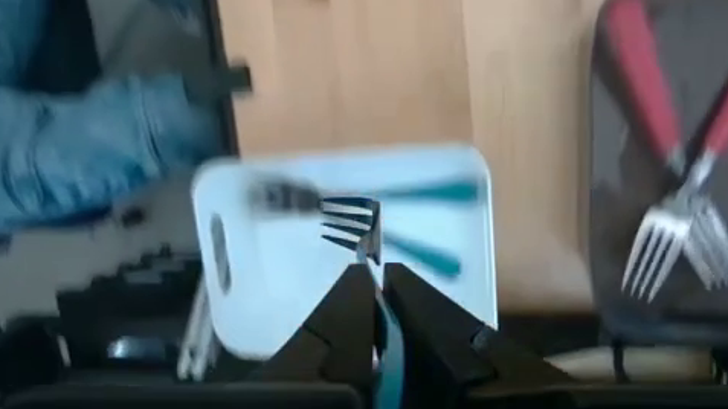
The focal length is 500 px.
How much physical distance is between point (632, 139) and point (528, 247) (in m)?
0.099

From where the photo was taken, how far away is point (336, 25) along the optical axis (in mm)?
369

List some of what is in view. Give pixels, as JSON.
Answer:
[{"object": "teal-handled fork", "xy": [354, 223]}, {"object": "teal handle", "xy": [383, 360]}]

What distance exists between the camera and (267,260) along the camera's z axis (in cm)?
41.2

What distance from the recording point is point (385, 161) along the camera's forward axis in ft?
1.237

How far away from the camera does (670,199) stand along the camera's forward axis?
1.094ft

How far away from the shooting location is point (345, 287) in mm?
92

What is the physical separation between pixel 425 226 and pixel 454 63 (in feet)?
0.399

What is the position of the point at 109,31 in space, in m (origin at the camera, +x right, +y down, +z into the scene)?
(-0.663, -0.450, 1.225)

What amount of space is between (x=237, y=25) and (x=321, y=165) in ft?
0.432

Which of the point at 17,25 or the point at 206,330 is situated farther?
the point at 17,25

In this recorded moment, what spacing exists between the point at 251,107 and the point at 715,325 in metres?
0.362

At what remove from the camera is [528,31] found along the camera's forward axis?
1.117ft

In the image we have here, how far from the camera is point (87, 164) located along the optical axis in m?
0.646

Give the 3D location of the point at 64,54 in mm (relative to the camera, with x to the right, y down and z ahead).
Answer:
(-520, -261, 813)

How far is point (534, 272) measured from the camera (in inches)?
14.63

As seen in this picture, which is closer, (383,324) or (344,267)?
(383,324)

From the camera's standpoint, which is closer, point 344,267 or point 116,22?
point 344,267
